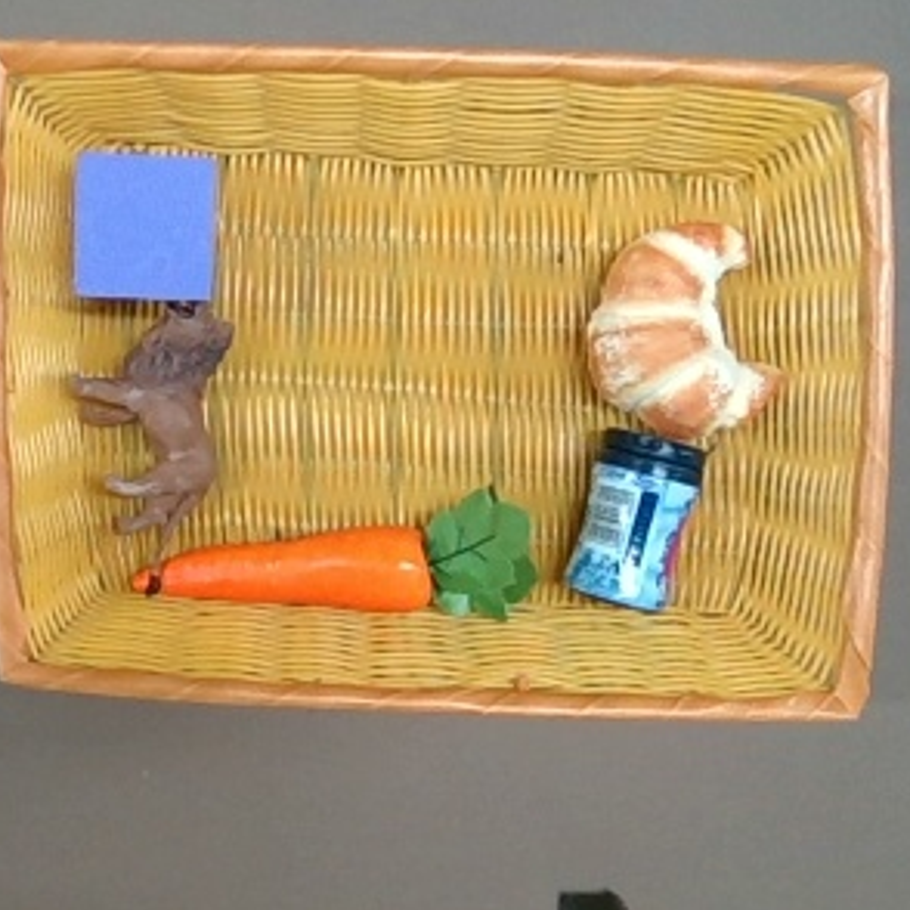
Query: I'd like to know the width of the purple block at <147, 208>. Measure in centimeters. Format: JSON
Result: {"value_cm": 5.9}
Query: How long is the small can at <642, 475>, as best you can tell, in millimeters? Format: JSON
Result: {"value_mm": 77}
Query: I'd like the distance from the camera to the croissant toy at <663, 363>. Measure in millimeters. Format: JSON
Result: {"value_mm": 532}
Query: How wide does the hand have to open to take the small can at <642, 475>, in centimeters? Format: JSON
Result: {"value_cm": 4.1}
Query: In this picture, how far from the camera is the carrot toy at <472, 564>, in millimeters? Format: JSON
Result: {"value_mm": 558}
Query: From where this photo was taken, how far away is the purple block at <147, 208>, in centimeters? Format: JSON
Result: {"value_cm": 50.8}
